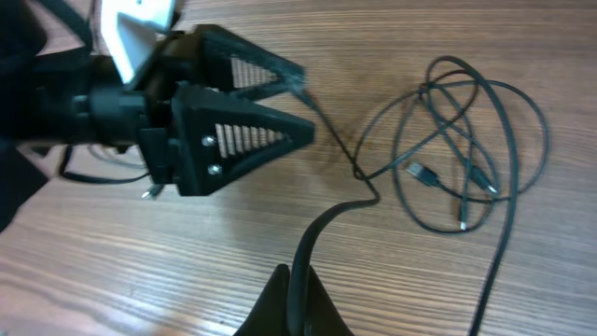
[INFO] more remote of the spot at (69,221) and the spot at (351,251): the spot at (69,221)
[INFO] excess range of the spot at (204,234) relative to the spot at (103,120): 187 millimeters
[INFO] the spot at (395,112) z-depth: 320 millimeters
[INFO] the spot at (69,221) → the spot at (103,120) length: 322 millimeters
[INFO] distance camera to the spot at (440,96): 311 millimeters
[INFO] the spot at (131,220) camera depth: 390 millimeters
[INFO] distance from the spot at (204,234) to the spot at (440,96): 307 millimeters
